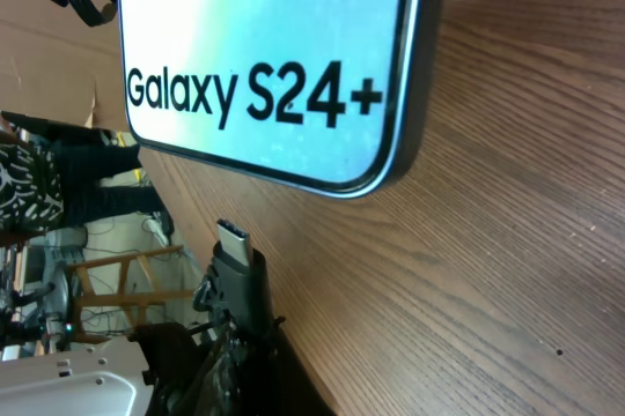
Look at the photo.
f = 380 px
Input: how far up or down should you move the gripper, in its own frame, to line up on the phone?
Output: Up 6.4 centimeters
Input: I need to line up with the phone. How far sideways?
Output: Right 0.3 centimeters
